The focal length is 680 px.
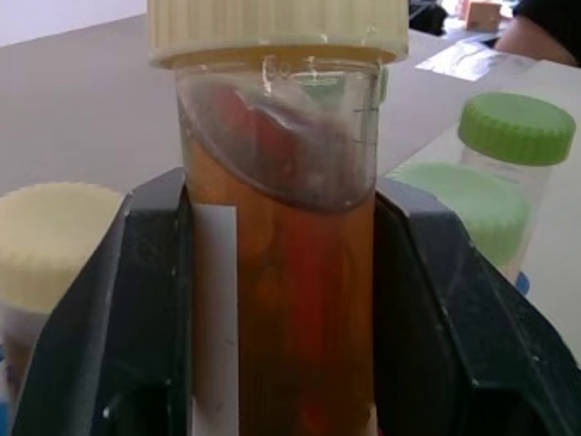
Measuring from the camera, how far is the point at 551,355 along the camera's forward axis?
7.0 cm

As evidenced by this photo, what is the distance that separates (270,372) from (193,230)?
1.9 cm

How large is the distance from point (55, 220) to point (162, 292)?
8.0 centimetres

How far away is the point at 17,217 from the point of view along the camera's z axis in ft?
0.452

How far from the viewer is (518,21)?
884mm

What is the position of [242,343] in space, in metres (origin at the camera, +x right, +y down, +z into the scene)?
(-0.006, 0.015, 0.081)

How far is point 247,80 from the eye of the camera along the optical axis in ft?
0.255

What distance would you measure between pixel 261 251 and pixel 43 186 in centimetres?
8.7

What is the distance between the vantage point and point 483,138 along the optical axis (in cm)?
22.5

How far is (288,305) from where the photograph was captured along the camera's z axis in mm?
80

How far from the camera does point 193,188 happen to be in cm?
8.4

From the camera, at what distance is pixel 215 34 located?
7.5 centimetres

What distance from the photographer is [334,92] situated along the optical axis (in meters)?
0.079

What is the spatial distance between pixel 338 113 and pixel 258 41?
13mm

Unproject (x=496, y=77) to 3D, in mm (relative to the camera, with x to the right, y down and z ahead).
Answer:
(220, -152, 738)

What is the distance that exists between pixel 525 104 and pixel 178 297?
0.660 feet

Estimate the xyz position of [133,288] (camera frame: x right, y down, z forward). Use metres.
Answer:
(-0.016, 0.007, 0.069)
